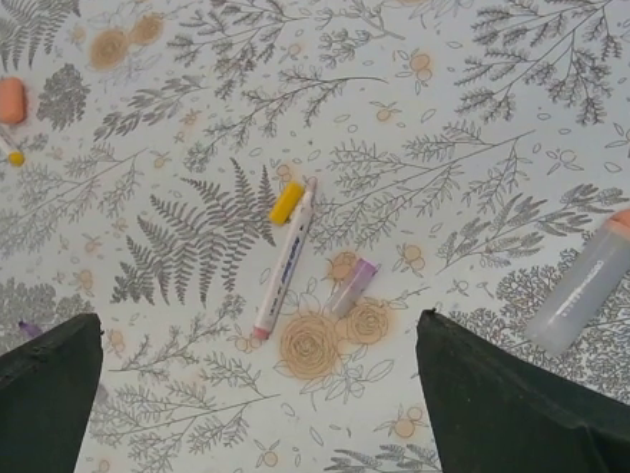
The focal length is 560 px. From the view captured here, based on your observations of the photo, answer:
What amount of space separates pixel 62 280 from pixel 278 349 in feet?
0.649

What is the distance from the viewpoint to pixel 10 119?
0.488 metres

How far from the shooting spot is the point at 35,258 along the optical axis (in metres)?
0.455

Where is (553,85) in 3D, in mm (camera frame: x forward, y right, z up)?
(359, 145, 92)

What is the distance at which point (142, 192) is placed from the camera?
17.14 inches

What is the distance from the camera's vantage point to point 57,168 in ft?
1.537

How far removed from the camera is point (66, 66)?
0.492m

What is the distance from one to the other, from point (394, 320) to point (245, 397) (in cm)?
11.2

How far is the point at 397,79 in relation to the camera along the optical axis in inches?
15.40

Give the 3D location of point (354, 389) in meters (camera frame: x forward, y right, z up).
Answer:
(0.353, 0.024, -0.096)

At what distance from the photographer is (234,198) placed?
0.409 meters

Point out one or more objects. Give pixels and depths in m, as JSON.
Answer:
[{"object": "pink-tipped pen", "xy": [284, 261], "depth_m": 0.375}]

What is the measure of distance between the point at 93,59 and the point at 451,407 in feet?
1.527

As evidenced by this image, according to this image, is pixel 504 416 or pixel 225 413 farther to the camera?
pixel 225 413

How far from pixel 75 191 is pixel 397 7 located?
290 millimetres

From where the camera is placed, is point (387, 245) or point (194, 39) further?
point (194, 39)

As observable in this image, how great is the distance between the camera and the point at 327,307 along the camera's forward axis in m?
0.368

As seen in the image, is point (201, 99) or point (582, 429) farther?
point (201, 99)
